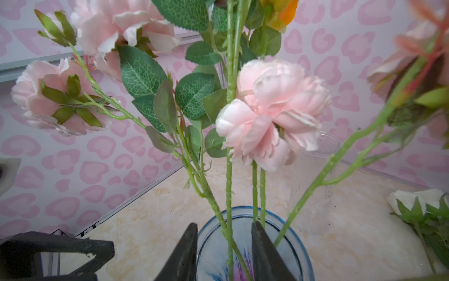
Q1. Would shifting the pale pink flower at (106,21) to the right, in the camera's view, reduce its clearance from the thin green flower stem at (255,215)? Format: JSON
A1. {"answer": "yes"}

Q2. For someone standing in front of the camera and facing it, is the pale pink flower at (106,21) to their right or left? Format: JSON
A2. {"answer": "right"}

